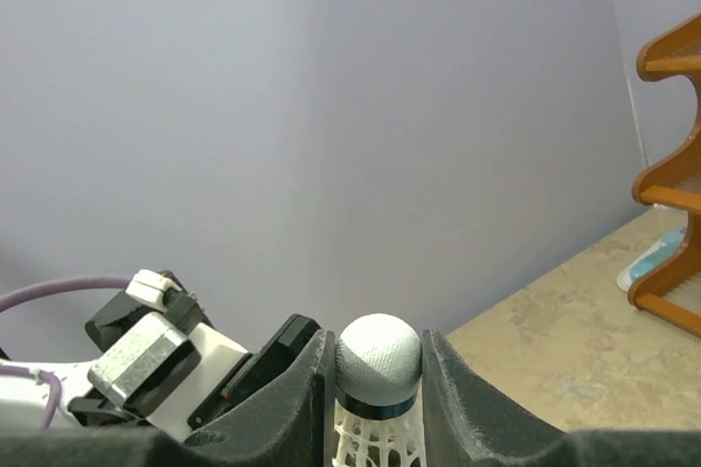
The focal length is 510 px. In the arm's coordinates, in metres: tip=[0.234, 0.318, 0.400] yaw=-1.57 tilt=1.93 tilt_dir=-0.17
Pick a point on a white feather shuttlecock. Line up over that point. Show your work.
White feather shuttlecock: pixel (377, 362)
Going straight down, the gripper lands at: (380, 338)
Offset right in the image ≈ 0.001 m
Offset up in the image ≈ -0.016 m
Image right, in the arm's axes = (cos(yaw), sin(yaw)) = (cos(-1.57), sin(-1.57)) = (0.001, -1.000)
Image up, in the arm's axes = (-sin(yaw), cos(yaw)) = (1.000, 0.001)
Move = offset right * image right + offset up * image up = 0.001 * (0.001, -1.000) + (-0.016) * (1.000, 0.001) = (-0.016, -0.001) m
Target = tip + move = (0.234, 0.318) + (-0.016, -0.001) = (0.218, 0.317) m
Length of the move = sqrt((-0.016)^2 + (-0.001)^2) = 0.016 m
Lined up already (within 0.02 m)? 0.016 < 0.02, so yes
